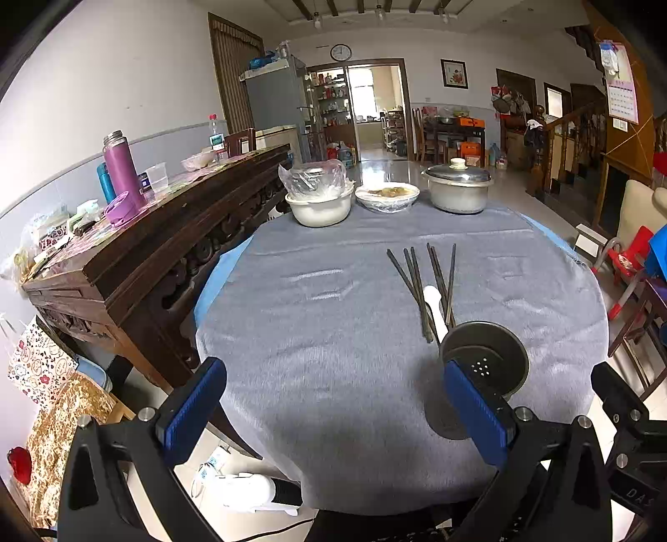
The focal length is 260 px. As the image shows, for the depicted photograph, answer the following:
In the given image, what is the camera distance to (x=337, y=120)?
3.965 m

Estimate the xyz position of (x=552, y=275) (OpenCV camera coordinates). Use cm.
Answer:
(43.5, -2.1, 36.6)

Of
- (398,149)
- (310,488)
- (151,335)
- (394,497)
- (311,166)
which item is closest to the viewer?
(394,497)

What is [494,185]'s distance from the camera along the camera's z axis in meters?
2.699

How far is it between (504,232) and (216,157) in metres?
1.084

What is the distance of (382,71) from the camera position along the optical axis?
341.3 cm

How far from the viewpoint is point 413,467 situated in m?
0.192

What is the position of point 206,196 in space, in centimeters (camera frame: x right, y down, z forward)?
(-28.5, -20.1, 50.2)

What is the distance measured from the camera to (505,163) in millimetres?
3381

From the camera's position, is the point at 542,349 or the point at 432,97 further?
the point at 432,97

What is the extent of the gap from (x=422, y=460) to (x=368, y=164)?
4495 millimetres

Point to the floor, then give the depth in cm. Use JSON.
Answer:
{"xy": [387, 166], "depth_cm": 385.9}

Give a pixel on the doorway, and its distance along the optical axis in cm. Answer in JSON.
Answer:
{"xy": [370, 109], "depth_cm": 394.6}

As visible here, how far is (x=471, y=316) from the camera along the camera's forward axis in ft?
1.102

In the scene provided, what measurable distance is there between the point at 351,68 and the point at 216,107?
10.245 feet

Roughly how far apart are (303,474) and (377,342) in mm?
191

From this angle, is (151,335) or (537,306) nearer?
(537,306)

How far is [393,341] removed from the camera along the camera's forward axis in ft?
1.069

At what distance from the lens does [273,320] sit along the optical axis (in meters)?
0.389
